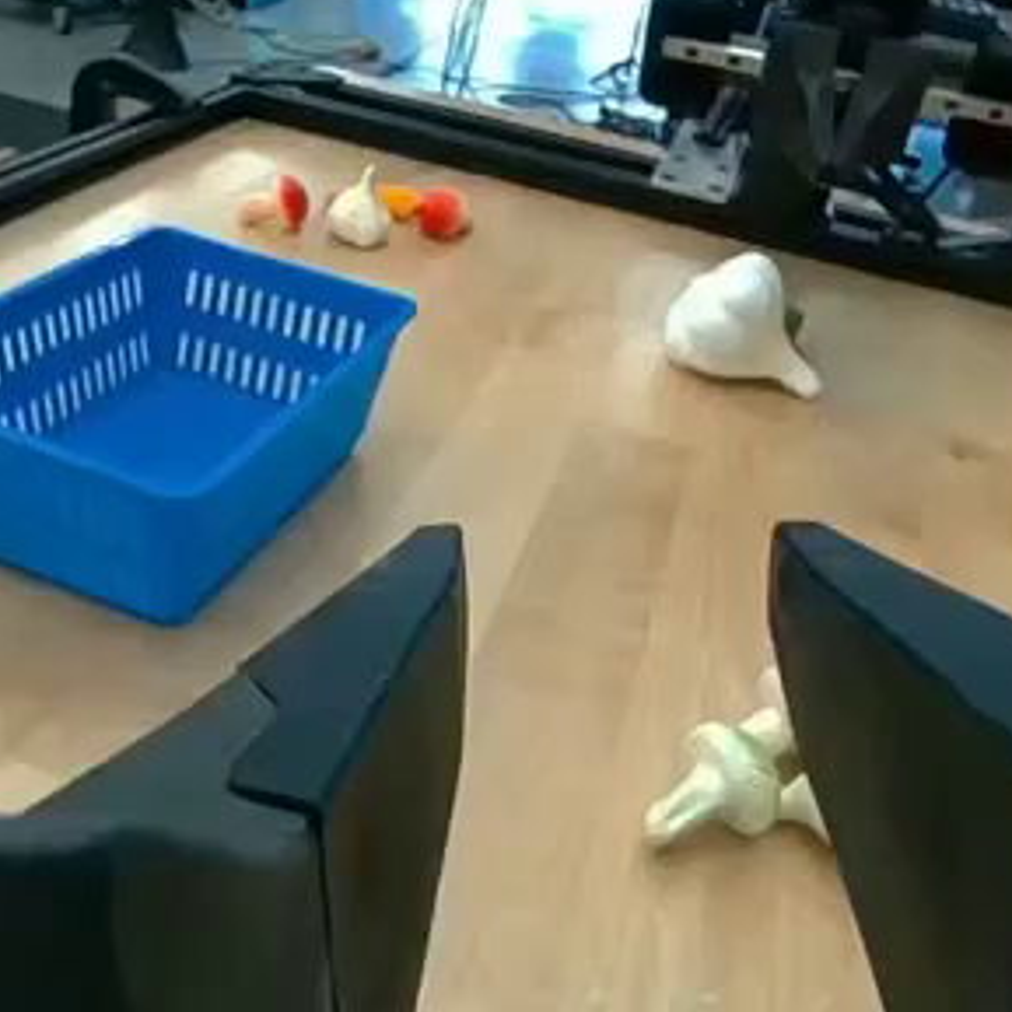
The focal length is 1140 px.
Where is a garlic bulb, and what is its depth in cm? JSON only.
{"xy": [730, 344], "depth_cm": 51.2}
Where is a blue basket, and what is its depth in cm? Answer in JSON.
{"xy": [124, 414], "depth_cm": 41.4}
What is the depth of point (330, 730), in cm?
6.7
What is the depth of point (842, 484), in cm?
46.3
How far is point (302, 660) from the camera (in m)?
0.08
